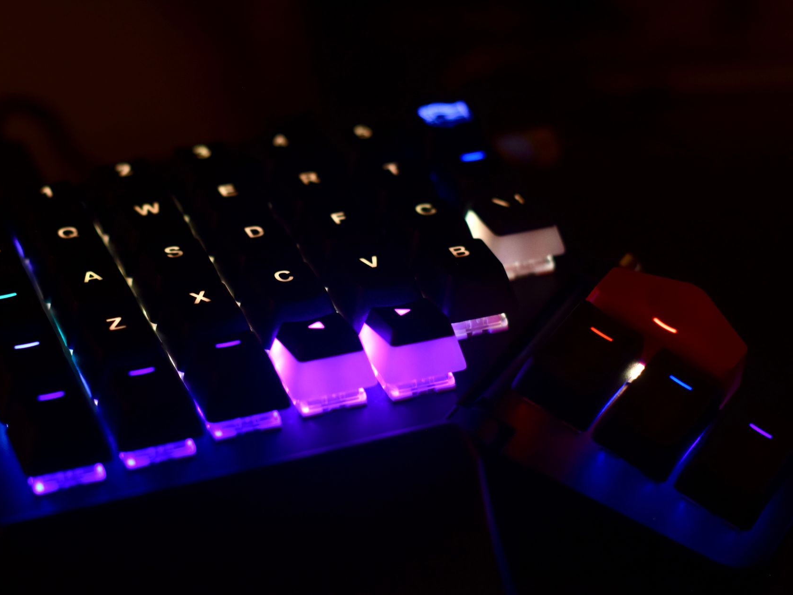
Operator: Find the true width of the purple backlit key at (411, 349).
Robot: 0.017 metres
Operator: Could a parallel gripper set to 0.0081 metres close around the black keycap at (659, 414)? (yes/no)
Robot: no
